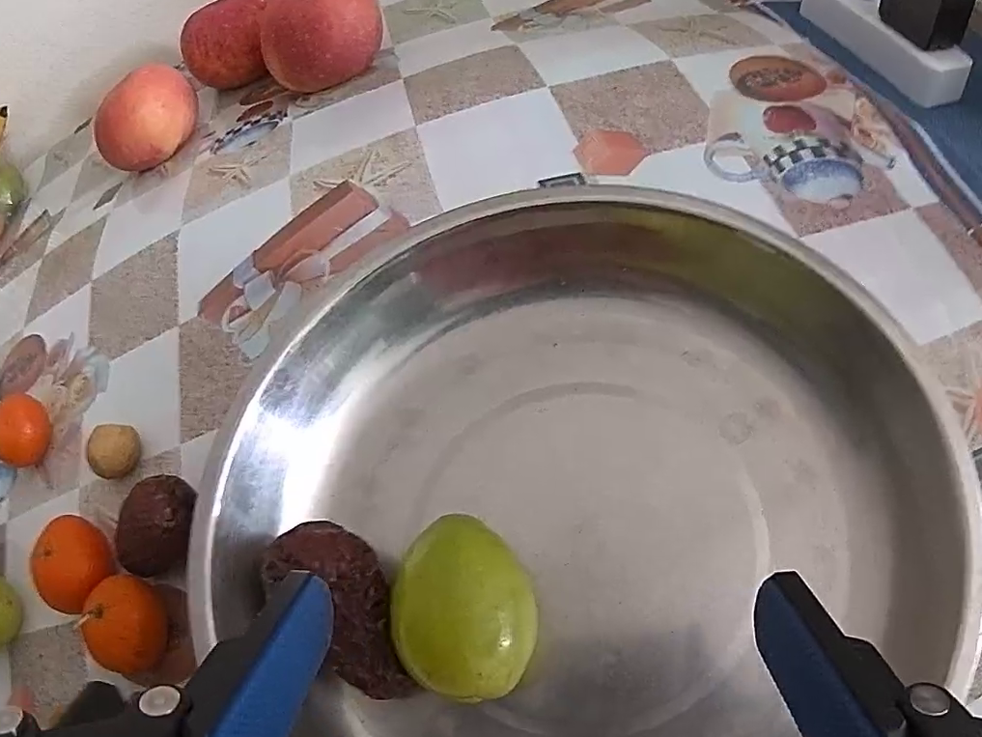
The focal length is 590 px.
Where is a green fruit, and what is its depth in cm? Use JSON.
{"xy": [463, 602], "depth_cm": 14.7}
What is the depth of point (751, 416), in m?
0.193
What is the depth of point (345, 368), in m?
0.203
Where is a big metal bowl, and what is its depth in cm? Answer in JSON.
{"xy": [651, 388], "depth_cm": 20.3}
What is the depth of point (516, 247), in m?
0.209
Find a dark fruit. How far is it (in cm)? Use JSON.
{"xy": [361, 655], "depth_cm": 15.5}
